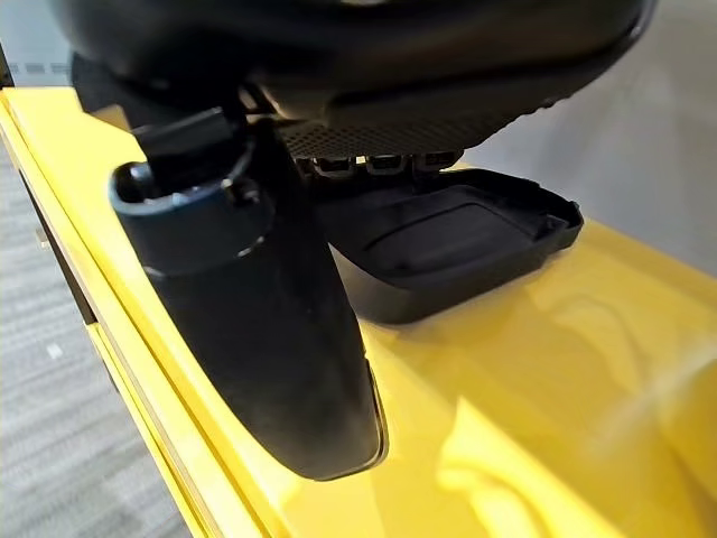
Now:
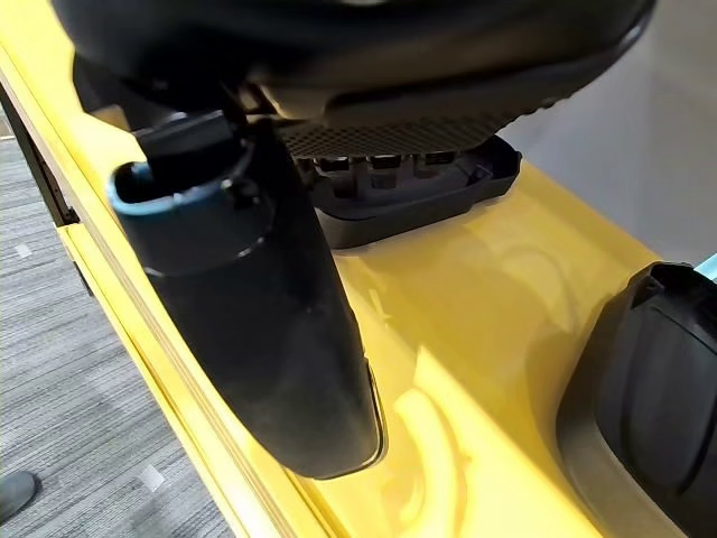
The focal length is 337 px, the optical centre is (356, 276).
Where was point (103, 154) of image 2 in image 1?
[119, 252]
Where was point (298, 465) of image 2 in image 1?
on the gripper
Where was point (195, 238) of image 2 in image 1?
on the gripper
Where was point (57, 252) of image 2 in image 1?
[87, 350]
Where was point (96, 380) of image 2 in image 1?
[120, 488]
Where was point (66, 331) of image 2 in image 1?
[91, 434]
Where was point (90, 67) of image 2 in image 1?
on the gripper
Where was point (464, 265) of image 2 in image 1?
[539, 333]
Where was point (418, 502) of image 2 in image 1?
out of view
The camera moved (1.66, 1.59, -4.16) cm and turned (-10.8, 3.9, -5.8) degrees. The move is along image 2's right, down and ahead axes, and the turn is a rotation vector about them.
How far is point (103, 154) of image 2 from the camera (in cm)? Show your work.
Match in image 1: (119, 252)
Lens distortion: small
Without the rotation = (119, 252) rotated by (10.8, -3.9, 5.8) degrees = (80, 156)
Parallax in x = 80 - 103 = -23 px
Pixels from centre = 80 - 356 = -276 px
Depth = (focal length * move right - pixels from centre * move ahead) / parallax = (337 * 1.66 - (-276) * (-4.16)) / (-23) = (559.42 - 1148.16) / (-23) = -588.74 / (-23) = 25.6 cm
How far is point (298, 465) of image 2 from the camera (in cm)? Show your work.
Match in image 1: it moves with the camera, so can't triangulate
Depth ~ 10.0 cm
